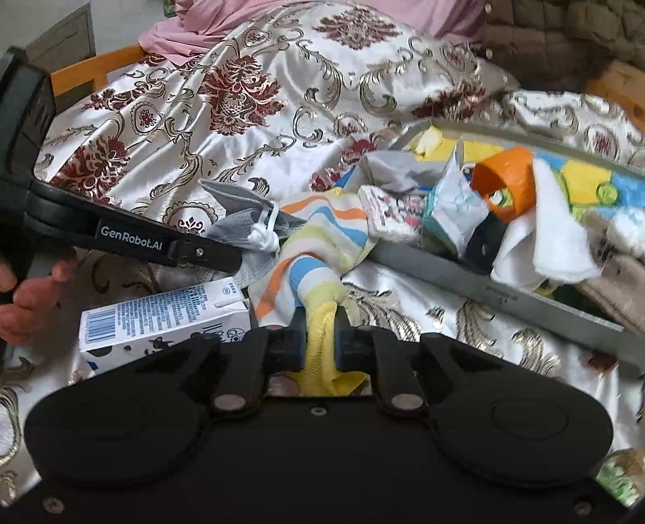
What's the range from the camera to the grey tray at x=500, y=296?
17.6 cm
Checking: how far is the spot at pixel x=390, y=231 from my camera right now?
21.1 cm
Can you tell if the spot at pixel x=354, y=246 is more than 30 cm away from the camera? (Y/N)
N
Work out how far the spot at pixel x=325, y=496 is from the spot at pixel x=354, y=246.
18.6 cm
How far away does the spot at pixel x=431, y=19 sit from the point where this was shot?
75.3 cm
